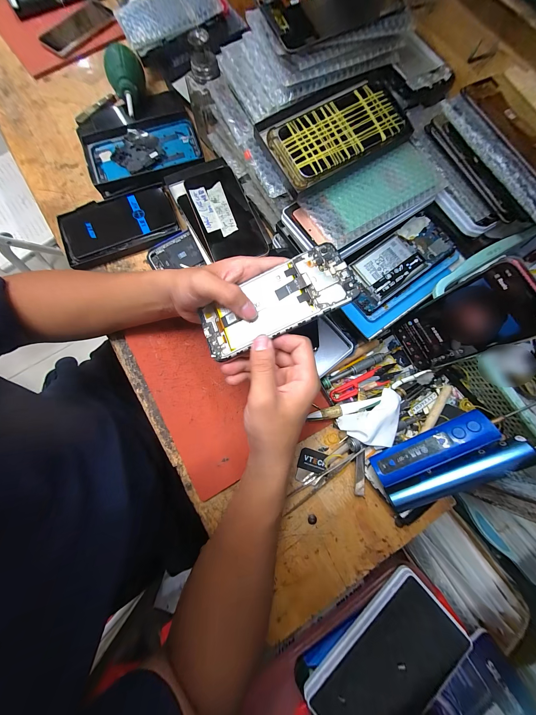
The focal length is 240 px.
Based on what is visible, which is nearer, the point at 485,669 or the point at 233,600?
the point at 233,600

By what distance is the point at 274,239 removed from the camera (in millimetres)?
372

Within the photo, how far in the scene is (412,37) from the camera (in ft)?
0.908

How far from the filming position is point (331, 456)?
0.313 metres

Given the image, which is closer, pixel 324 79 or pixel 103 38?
pixel 324 79

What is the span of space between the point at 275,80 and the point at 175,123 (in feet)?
0.688

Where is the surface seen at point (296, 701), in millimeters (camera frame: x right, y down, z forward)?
(33, 401, 280)

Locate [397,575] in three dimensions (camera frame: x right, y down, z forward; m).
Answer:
(0.159, 0.268, 0.295)

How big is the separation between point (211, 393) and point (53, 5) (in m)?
0.789

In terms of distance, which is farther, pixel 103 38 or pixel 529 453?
pixel 103 38

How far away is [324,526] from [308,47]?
0.528m

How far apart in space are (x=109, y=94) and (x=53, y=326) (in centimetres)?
44.2

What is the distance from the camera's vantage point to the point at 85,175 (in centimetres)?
39.6

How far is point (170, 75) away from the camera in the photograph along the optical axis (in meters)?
0.435

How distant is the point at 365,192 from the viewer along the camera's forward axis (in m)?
0.302

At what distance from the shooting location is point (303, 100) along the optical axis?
283mm

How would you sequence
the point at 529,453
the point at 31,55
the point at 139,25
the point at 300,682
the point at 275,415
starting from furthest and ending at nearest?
the point at 31,55
the point at 139,25
the point at 300,682
the point at 529,453
the point at 275,415

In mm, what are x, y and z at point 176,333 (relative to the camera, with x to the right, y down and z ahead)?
(-131, -34, 343)

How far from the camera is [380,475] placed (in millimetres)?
286

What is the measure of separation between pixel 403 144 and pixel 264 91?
18.2cm

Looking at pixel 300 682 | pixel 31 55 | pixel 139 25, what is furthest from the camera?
pixel 31 55

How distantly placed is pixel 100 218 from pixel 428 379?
1.710ft

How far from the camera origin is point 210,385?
0.330m
